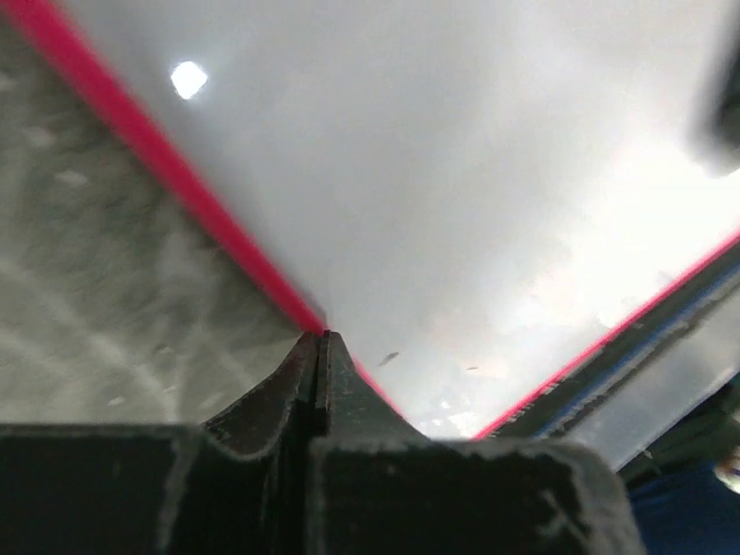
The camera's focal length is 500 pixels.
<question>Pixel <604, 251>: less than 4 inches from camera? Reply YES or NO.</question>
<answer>NO.</answer>
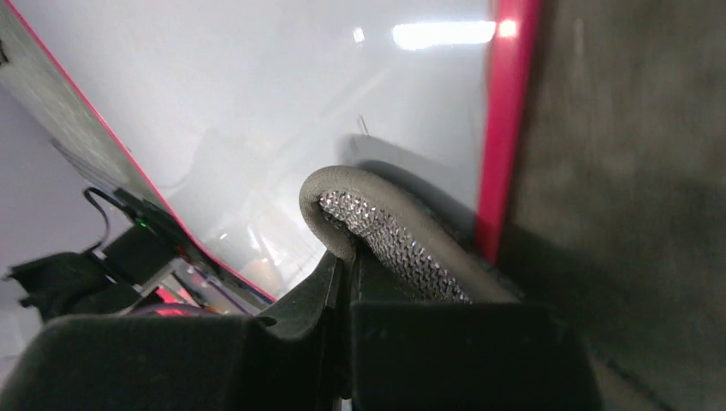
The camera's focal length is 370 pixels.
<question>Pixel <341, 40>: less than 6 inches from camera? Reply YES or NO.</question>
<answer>YES.</answer>
